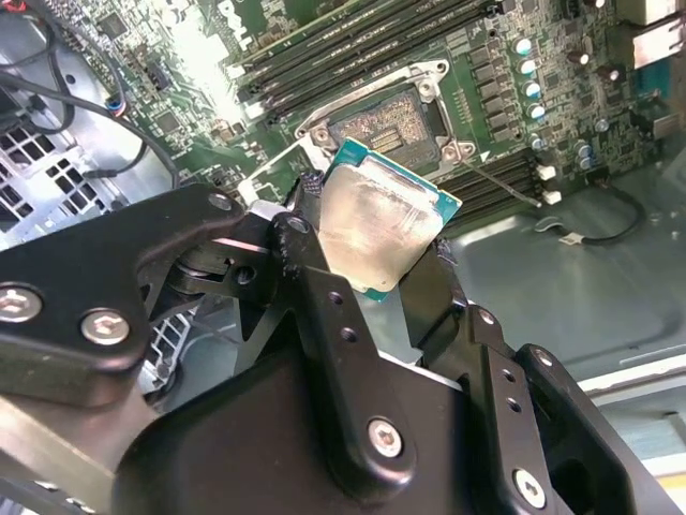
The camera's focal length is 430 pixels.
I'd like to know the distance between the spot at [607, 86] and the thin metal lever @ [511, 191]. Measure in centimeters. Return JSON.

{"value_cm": 8.2}

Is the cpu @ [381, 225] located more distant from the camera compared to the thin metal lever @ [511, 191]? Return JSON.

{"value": false}

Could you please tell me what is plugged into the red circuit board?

The large circuit board is actually green, not red.

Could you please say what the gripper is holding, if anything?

A computer processor (CPU)

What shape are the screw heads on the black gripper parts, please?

The screw heads are round.

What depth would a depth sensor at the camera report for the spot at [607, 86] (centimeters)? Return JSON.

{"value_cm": 25.4}

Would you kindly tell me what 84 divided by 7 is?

12

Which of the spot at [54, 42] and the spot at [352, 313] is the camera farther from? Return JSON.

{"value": "spot at [54, 42]"}

